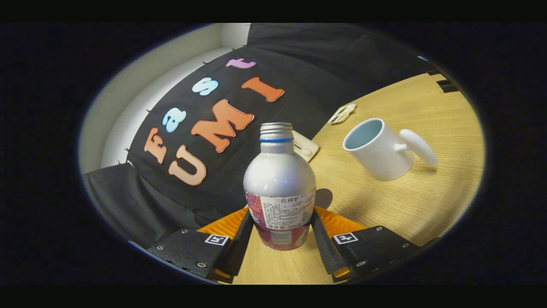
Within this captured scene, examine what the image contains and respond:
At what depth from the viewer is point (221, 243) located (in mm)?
66

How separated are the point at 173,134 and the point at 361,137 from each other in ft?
3.118

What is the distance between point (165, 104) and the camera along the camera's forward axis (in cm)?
64.2

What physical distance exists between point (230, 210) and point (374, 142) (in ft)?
3.088

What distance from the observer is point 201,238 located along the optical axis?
6.7cm

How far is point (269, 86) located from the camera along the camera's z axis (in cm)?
67.7

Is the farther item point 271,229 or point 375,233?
point 271,229

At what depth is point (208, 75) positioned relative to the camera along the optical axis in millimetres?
637

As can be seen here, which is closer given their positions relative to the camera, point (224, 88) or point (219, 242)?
point (219, 242)

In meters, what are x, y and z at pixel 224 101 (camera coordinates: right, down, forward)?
(-0.295, -0.376, 0.687)

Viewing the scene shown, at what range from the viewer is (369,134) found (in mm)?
156

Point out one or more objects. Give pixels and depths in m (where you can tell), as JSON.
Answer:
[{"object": "wooden table", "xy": [427, 201]}, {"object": "small dark round disc", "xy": [323, 197]}, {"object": "white cup", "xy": [378, 149], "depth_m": 0.116}, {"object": "silver bottle", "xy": [280, 179], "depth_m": 0.094}]

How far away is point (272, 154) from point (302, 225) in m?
0.076

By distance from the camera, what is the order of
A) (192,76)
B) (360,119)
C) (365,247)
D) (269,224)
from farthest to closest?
1. (192,76)
2. (360,119)
3. (269,224)
4. (365,247)

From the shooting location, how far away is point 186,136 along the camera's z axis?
0.713 meters

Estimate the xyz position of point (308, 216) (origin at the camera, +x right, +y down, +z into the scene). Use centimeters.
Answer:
(2.8, 5.7, 11.1)

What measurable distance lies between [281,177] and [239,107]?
2.375 ft

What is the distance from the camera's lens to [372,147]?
0.384ft
